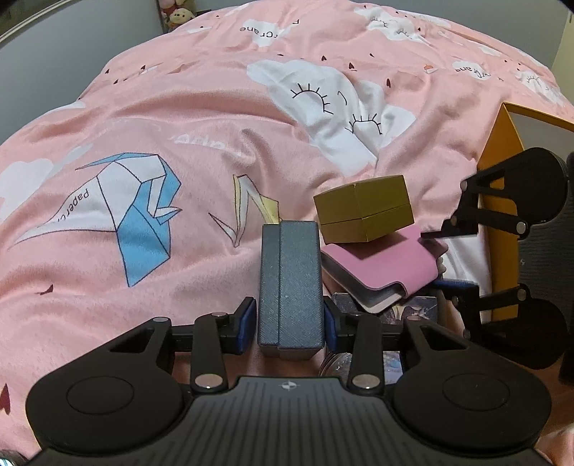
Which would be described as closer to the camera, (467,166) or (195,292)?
(195,292)

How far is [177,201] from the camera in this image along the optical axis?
0.559 ft

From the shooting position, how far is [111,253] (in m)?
0.130

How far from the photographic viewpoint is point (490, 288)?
224 millimetres

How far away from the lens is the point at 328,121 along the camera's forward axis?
301 mm

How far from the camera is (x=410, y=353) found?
0.247 ft

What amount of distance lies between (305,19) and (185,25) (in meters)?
0.476

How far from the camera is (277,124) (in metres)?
0.266

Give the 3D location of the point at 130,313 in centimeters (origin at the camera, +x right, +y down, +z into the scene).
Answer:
(-7.9, 3.6, 11.3)

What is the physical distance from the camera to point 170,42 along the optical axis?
18.94 inches

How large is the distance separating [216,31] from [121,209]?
605 mm

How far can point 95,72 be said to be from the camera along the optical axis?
95.5cm

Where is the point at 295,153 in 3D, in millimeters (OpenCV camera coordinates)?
(7, -85, 254)

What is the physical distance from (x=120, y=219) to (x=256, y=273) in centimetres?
9.8

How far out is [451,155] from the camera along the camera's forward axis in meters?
0.281

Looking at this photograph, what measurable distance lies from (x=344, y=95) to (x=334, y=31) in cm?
30.5

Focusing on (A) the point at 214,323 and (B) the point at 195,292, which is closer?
(A) the point at 214,323

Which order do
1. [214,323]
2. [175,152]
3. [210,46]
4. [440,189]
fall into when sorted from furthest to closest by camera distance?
[210,46] → [440,189] → [175,152] → [214,323]

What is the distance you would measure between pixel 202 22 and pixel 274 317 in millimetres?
940

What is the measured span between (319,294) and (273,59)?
0.318m

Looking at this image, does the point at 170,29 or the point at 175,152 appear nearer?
the point at 175,152

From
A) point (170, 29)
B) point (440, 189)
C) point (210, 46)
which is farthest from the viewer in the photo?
point (170, 29)

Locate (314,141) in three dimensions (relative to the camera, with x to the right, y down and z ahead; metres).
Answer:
(0.029, -0.114, 0.293)
